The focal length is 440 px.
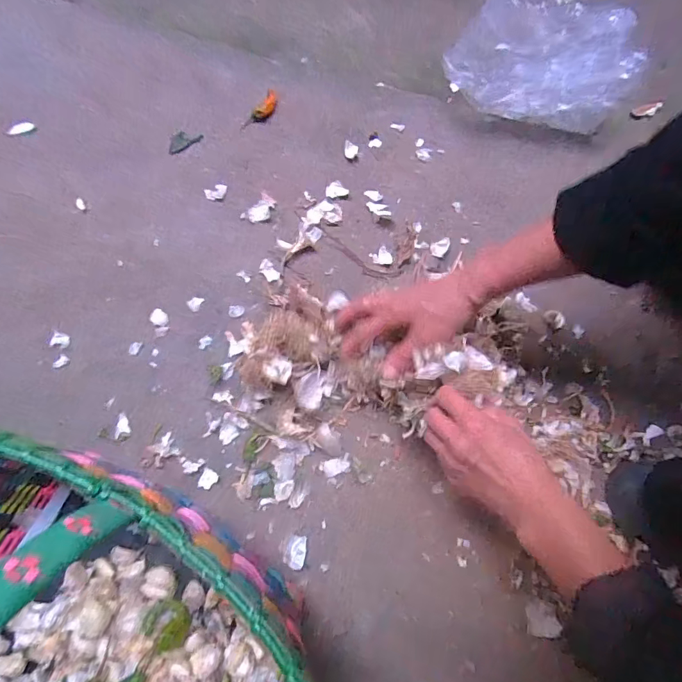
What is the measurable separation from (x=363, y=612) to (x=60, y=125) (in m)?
0.727

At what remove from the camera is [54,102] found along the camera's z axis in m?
0.617

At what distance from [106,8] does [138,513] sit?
30.71 inches

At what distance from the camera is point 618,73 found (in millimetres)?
574

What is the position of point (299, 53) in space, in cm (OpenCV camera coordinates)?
(-6.7, -46.9, 71.2)

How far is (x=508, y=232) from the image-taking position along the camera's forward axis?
566 millimetres

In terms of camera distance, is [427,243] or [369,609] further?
[427,243]

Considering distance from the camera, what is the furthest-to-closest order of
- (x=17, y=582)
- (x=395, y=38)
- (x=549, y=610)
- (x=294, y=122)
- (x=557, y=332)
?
(x=395, y=38)
(x=294, y=122)
(x=557, y=332)
(x=549, y=610)
(x=17, y=582)

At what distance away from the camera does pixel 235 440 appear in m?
0.490

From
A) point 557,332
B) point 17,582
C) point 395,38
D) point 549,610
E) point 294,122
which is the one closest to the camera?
point 17,582

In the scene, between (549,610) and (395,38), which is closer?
(549,610)

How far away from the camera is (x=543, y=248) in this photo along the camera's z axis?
0.354 m

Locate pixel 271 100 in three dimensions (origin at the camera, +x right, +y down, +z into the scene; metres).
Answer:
(-0.097, -0.335, 0.607)

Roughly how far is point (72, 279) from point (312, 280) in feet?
0.985

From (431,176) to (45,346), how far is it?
53.3cm

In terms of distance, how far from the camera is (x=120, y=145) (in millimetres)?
603

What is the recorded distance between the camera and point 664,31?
70.4 cm

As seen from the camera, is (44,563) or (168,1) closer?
(44,563)

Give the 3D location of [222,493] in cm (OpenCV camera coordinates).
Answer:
(-12.8, 16.4, 47.2)

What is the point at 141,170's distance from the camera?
0.595m

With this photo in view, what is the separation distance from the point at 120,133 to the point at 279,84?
0.769ft

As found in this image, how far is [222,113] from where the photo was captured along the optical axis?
0.617 meters

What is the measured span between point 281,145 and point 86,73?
0.311 meters
